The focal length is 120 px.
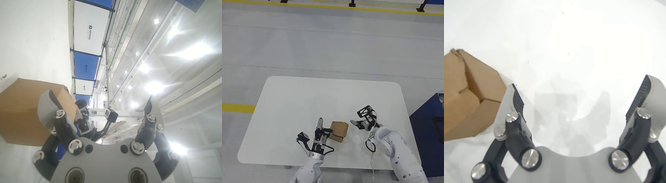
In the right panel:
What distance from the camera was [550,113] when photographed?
211mm

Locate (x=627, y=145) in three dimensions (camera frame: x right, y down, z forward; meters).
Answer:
(0.040, 0.030, 0.065)

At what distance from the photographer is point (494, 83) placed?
7.20 inches

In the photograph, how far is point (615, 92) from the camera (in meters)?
0.208

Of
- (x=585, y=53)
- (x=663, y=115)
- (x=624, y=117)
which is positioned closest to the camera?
(x=663, y=115)

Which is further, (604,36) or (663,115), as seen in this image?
(604,36)

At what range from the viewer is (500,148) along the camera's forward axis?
0.286 feet

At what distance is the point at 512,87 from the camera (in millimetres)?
112

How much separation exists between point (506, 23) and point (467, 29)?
85mm

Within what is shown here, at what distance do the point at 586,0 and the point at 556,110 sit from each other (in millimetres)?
264

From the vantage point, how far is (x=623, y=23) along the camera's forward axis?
239 mm

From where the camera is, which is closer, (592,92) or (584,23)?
(592,92)

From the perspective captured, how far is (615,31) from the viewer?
23.6 centimetres

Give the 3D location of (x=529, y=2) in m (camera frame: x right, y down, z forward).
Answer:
(-0.061, -0.211, 0.273)

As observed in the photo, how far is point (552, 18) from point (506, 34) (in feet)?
0.342

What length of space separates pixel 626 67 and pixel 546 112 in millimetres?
173

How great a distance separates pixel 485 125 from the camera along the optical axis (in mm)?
202

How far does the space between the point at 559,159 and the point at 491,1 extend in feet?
1.195

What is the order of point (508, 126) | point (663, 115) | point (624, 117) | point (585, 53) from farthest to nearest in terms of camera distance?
point (585, 53)
point (624, 117)
point (508, 126)
point (663, 115)

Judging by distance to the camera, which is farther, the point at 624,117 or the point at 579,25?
the point at 579,25

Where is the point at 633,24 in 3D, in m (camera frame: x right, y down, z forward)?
(0.178, -0.151, 0.236)

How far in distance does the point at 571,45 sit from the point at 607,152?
215 mm

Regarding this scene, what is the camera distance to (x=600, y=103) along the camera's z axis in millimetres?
206
